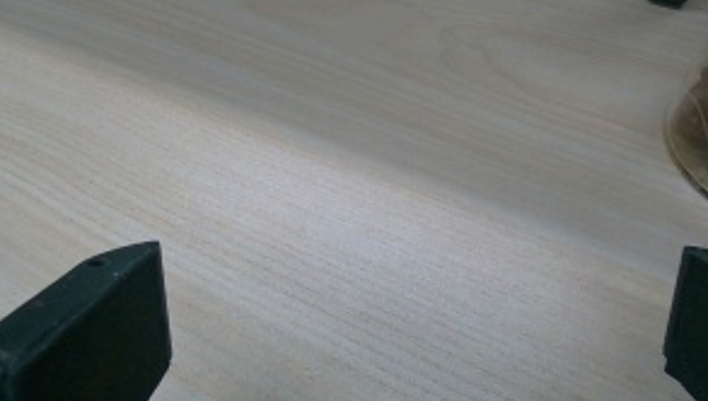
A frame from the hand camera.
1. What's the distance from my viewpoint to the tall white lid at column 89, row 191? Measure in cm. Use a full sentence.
I don't see a tall white lid.
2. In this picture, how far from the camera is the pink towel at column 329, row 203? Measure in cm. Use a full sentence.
There isn't a pink towel in this view.
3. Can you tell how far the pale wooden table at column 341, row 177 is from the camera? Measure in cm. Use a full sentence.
The pale wooden table at column 341, row 177 sits 14.9 cm from the camera.
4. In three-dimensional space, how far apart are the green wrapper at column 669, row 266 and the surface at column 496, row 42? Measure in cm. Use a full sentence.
The camera can't see the green wrapper from here.
